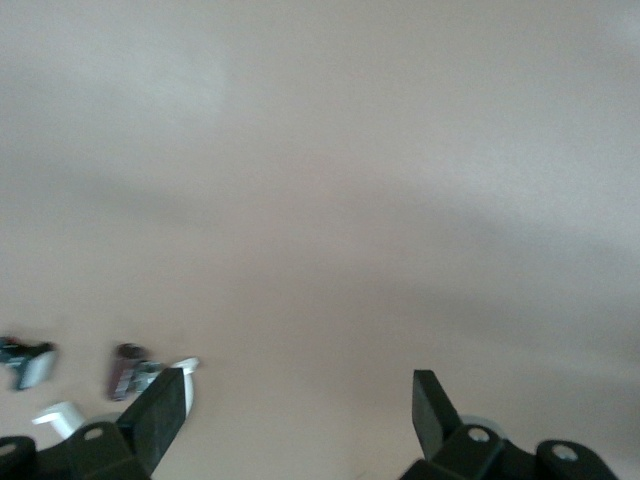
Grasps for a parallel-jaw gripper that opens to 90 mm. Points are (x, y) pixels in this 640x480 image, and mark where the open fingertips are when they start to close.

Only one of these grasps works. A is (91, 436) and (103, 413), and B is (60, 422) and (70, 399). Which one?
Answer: B

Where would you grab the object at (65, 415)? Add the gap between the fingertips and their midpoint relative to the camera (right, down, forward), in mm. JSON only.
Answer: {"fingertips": [[32, 401], [95, 422]], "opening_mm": 77, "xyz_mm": [-317, 206, 471]}

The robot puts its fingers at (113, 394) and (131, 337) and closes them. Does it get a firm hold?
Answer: Yes

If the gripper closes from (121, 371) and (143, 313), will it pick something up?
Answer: No

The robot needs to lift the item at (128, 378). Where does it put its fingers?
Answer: [[108, 362], [161, 378]]

